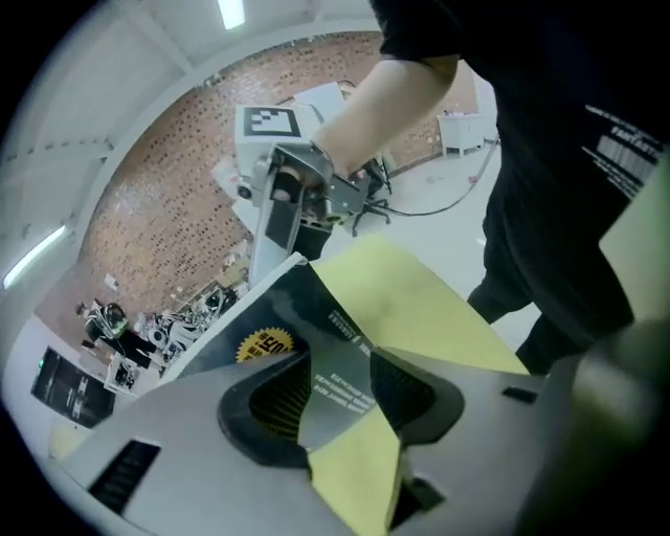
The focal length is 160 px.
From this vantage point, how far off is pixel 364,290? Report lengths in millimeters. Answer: approx. 281 mm
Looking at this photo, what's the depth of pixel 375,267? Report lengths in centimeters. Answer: approx. 31.0 cm
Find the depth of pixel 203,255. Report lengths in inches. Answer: approx. 79.6 in
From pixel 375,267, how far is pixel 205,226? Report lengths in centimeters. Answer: approx. 255.4 cm
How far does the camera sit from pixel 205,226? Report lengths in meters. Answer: approx. 1.828 m
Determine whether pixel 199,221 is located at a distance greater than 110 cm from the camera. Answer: yes
